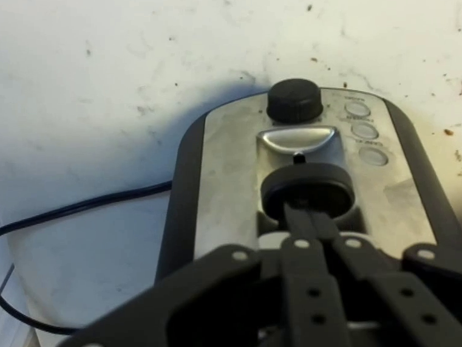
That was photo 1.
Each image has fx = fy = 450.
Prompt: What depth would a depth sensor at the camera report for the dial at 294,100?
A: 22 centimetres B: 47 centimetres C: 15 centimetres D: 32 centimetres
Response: A: 22 centimetres

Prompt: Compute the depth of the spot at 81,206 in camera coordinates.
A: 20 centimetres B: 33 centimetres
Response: B: 33 centimetres

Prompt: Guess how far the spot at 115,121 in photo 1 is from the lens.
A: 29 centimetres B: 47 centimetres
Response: A: 29 centimetres

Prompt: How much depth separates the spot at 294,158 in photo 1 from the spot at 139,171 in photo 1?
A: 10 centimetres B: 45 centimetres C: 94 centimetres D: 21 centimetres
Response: A: 10 centimetres

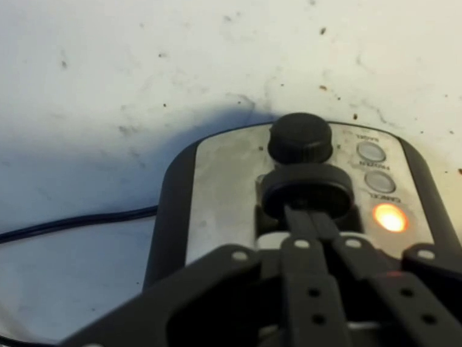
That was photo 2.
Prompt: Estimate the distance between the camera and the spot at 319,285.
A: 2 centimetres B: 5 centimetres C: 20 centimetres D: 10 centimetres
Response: D: 10 centimetres

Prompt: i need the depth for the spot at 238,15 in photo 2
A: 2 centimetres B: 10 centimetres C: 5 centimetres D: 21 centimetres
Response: D: 21 centimetres

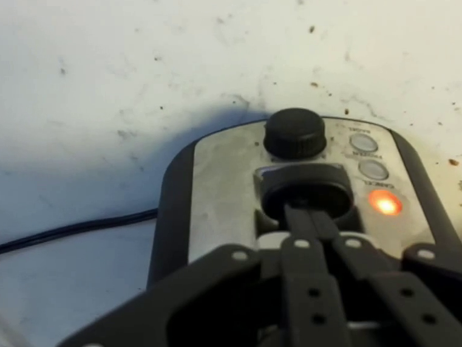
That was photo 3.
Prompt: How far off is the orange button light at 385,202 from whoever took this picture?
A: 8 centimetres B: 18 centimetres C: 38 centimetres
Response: B: 18 centimetres

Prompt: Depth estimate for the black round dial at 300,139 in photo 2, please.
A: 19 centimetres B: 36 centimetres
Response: A: 19 centimetres

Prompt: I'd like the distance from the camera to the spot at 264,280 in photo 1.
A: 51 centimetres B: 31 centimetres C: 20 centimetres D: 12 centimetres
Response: D: 12 centimetres

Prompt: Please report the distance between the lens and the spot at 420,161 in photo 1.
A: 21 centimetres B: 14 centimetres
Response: A: 21 centimetres

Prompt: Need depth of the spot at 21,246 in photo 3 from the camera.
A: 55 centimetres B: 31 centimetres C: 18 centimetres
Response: B: 31 centimetres

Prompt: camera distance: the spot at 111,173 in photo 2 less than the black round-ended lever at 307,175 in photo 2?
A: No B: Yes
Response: A: No

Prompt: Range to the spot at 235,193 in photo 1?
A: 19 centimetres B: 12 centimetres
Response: A: 19 centimetres

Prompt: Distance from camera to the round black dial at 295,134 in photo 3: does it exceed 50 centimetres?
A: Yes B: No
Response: B: No

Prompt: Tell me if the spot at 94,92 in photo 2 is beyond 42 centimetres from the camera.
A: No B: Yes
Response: A: No

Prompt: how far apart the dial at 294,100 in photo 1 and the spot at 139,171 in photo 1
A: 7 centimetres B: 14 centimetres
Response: B: 14 centimetres

